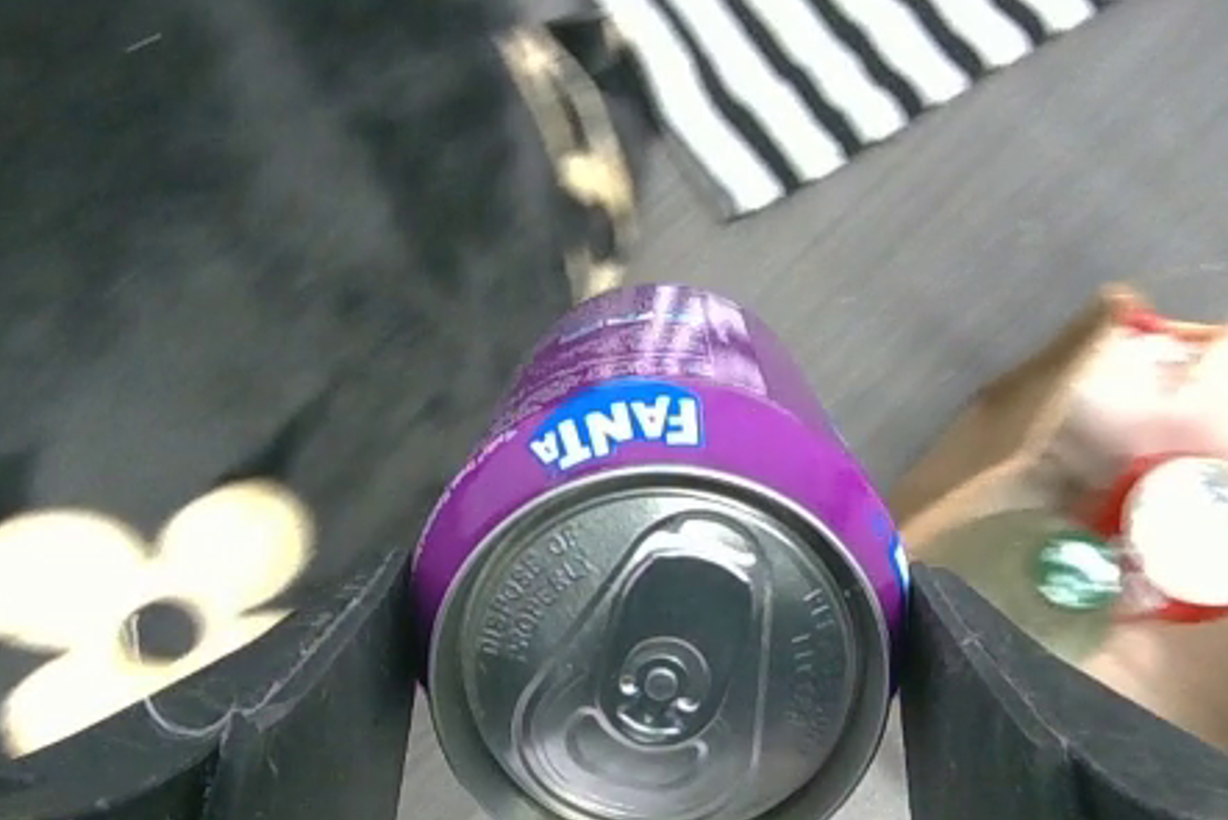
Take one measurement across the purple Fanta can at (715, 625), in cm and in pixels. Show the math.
Actual size ≈ 5.9 cm
Endpoints: (464, 468), (883, 731)
Apparent size = sqrt((883 - 464)^2 + (731 - 468)^2) = 495 px
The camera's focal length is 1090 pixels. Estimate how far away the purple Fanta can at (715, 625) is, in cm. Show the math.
Depth = focal length * actual size / apparent size = 1090 * 5.9 / 495 = 13.0 cm
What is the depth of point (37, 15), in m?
0.257
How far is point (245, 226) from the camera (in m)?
0.296
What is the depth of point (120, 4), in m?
0.266
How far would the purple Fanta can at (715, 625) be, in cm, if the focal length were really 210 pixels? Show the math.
Depth = focal length * actual size / apparent size = 210 * 5.9 / 495 = 2.5 cm
